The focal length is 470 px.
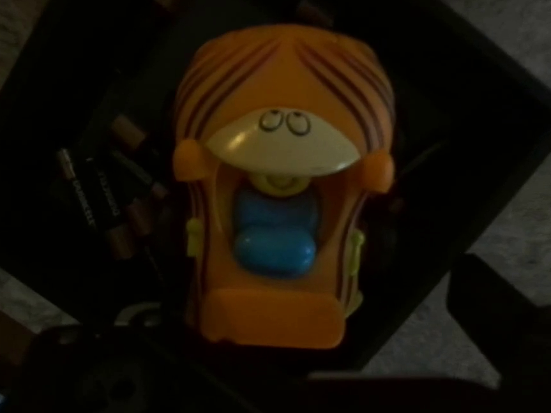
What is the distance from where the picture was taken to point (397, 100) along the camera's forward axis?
0.21 metres

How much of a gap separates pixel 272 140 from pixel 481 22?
122 mm

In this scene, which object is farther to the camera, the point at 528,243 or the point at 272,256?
the point at 528,243

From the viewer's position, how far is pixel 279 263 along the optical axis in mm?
161

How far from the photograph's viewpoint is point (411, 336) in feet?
0.80

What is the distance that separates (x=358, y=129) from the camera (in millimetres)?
157

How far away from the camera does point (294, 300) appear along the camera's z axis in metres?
0.16

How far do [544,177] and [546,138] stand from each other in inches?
2.45

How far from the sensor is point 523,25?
210 mm

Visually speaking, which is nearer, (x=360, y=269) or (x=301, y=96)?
(x=301, y=96)

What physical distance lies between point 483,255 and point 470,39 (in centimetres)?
11.0

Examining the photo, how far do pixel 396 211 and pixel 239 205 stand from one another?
0.278ft

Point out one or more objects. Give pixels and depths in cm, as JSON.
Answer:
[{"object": "box", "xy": [526, 108], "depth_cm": 17.6}, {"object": "car", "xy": [288, 71], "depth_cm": 15.7}]

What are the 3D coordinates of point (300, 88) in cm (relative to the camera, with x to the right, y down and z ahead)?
(0.8, -3.9, 15.5)

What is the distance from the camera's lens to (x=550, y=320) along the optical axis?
11.9 cm

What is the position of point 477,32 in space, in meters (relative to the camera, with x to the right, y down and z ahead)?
(0.068, -0.059, 0.166)

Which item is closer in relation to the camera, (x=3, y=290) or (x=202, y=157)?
(x=202, y=157)

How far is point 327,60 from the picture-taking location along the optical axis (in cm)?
16.1
